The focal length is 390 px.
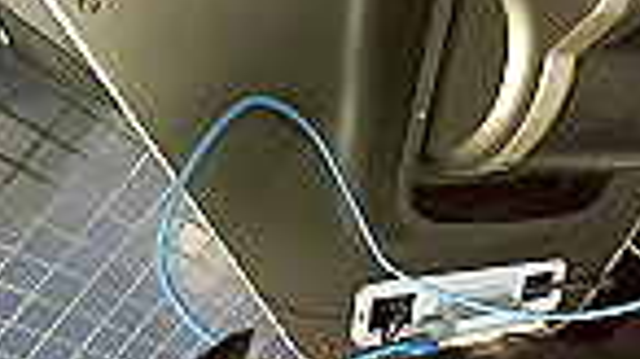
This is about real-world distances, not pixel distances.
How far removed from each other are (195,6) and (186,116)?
0.06 m

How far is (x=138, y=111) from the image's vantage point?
214mm

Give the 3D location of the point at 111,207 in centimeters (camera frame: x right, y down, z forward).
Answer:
(-29.9, 4.1, 55.5)

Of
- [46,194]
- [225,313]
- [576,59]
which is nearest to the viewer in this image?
[576,59]

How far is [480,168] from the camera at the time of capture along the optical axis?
22.7 centimetres

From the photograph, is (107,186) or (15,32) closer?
(15,32)

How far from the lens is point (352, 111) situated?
0.852 ft

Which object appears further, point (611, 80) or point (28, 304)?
point (28, 304)

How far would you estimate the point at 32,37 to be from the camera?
0.714 ft

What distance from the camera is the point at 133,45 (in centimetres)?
20.6

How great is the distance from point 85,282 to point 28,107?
26.3 centimetres

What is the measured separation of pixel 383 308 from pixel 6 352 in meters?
0.60

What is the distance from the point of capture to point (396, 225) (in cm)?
28.8

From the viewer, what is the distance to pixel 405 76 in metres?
0.24

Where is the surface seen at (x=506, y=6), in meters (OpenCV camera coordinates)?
(0.093, -0.087, 0.202)

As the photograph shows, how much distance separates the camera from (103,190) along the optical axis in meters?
0.54

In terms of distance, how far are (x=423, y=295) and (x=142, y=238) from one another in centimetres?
44.3
